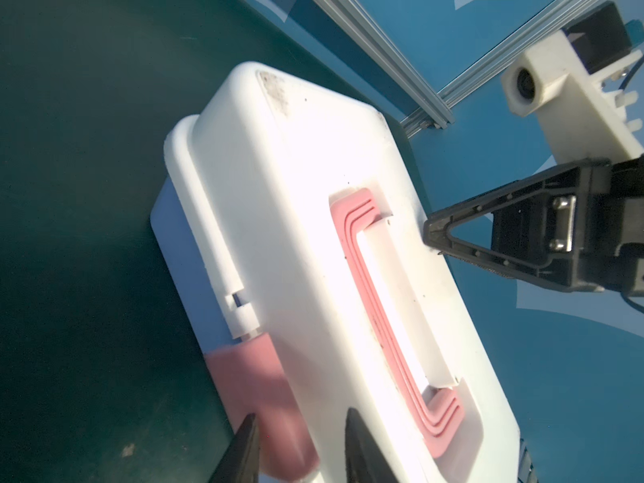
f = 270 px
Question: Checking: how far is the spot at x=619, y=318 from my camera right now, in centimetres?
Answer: 47.5

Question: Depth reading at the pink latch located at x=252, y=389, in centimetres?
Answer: 11.6

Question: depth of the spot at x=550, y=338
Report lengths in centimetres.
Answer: 52.4

